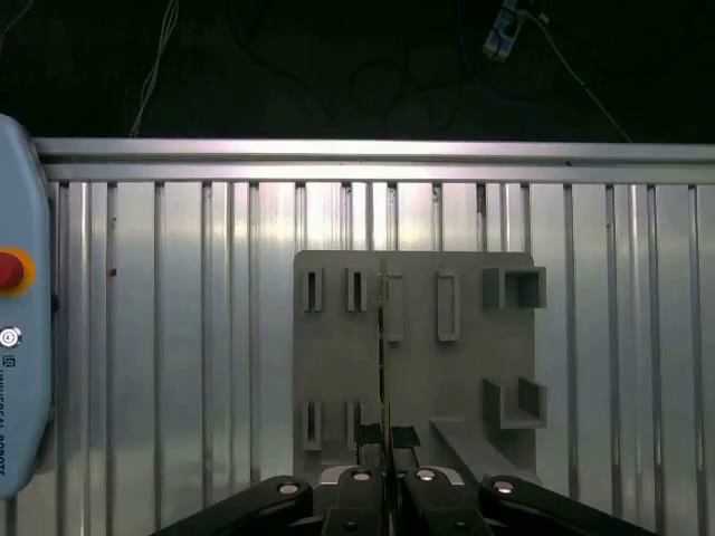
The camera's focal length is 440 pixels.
Point (289, 125) sits 117.8 cm from the camera.
Point (398, 304) sits 36.7 cm from the camera.
Point (263, 505) sits 9.7 cm from the camera.
Point (418, 147) sits 38.7 cm from the camera.
